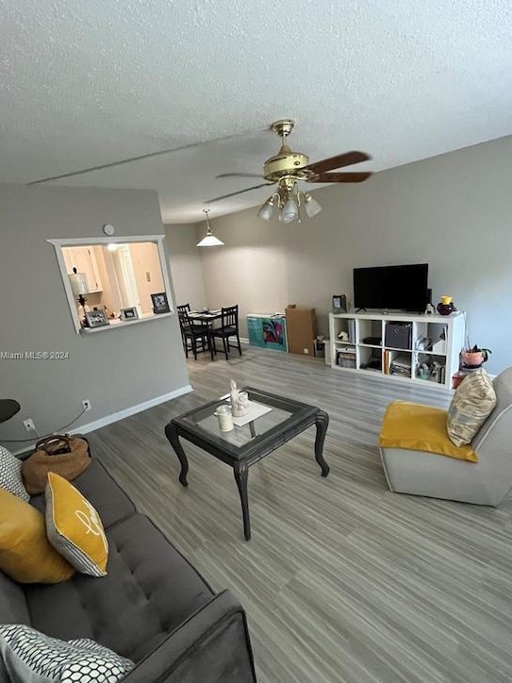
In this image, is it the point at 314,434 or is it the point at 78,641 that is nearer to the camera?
the point at 78,641

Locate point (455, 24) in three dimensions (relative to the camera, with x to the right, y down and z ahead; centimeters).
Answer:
(84, -134, 149)

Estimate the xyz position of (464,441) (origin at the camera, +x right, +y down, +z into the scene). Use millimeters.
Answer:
(1228, 598, 1975)

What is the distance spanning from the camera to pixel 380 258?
4.38m

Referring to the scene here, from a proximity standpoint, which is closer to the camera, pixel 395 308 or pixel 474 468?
pixel 474 468

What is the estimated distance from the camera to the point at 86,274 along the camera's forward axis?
4.06 metres

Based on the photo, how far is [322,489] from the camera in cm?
231

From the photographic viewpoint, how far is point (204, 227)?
6.82m

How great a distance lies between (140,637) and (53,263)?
3133mm

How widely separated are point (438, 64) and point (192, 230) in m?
5.59

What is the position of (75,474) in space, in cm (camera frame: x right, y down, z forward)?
(-112, 83, 201)

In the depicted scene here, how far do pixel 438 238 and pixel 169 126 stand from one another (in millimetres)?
3118

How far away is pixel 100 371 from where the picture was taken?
358 centimetres

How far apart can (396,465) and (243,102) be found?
237 centimetres

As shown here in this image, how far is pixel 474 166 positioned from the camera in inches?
137

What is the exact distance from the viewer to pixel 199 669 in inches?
34.9

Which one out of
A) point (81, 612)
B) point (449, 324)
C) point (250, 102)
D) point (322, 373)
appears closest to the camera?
point (81, 612)

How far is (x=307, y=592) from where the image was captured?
1.60m

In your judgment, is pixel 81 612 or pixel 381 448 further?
pixel 381 448

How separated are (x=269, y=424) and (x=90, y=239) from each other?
2.62 meters

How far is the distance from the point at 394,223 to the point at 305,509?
3523mm

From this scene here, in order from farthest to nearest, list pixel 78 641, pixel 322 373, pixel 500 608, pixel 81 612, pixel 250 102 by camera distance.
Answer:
pixel 322 373 → pixel 250 102 → pixel 500 608 → pixel 81 612 → pixel 78 641

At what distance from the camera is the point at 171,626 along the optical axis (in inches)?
43.6
